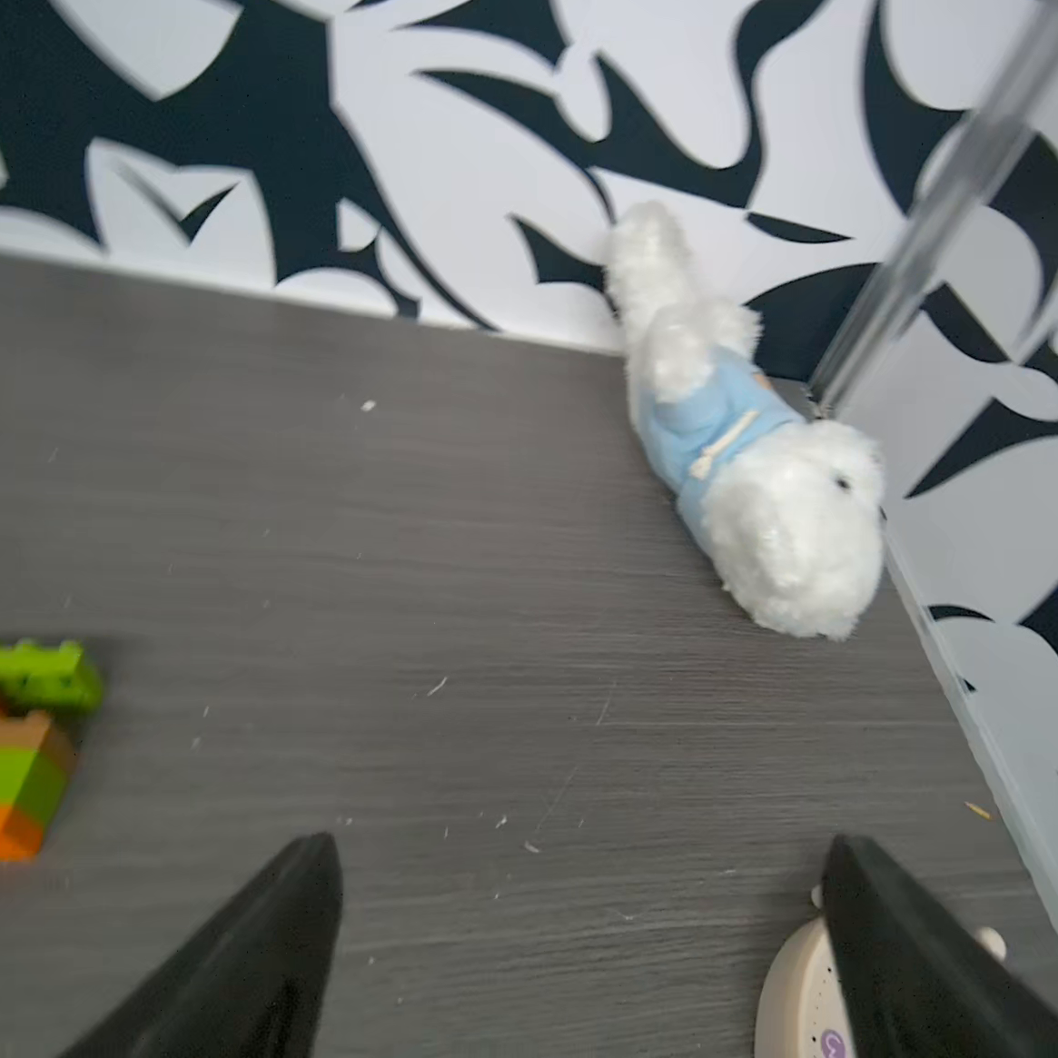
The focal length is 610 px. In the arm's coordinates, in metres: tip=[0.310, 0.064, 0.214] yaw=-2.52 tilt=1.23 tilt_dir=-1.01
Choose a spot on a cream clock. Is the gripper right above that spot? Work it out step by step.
Cream clock: at (792, 1006)
Spot straight below the gripper: (502, 1032)
Error right in the image ≈ 0.111 m
Error up in the image ≈ 0.008 m
Image right, in the arm's axes = (cos(yaw), sin(yaw)) = (cos(-2.52), sin(-2.52)) = (-0.813, -0.582)
Image up, in the arm's axes = (-sin(yaw), cos(yaw)) = (0.582, -0.813)
Move = error right * image right + error up * image up = 0.111 * (-0.813, -0.582) + 0.008 * (0.582, -0.813) = (-0.086, -0.071) m
Goal = tip + move = (0.310, 0.064) + (-0.086, -0.071) = (0.224, -0.007) m
Distance to move = sqrt((-0.086)^2 + (-0.071)^2) = 0.112 m
Lined up (within 0.02 m)? 0.112 >= 0.02, so no
